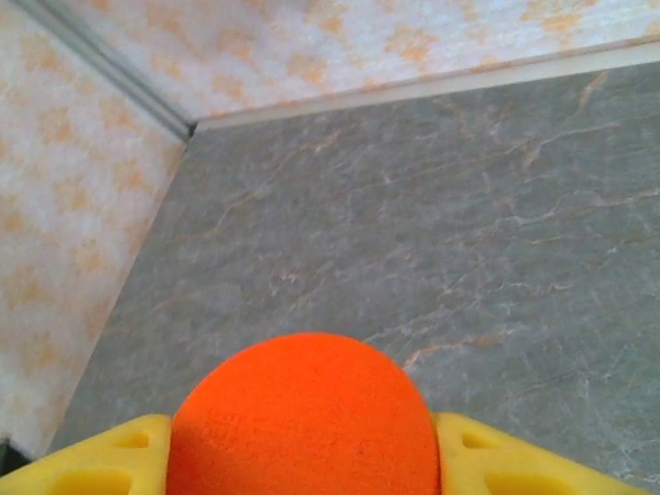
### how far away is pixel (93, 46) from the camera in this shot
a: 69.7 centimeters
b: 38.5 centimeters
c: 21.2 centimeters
a

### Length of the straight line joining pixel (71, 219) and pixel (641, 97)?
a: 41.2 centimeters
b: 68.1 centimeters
b

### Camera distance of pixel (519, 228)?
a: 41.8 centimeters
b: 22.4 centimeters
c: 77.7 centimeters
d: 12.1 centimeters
a

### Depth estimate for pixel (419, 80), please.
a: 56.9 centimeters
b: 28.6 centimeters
a

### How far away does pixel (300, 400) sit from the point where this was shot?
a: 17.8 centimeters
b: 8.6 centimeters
b

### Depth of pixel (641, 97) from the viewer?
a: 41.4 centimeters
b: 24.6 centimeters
a

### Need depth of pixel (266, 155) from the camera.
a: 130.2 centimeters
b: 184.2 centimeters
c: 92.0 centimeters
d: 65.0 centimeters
d

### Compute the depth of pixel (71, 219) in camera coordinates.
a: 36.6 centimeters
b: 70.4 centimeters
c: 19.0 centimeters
b

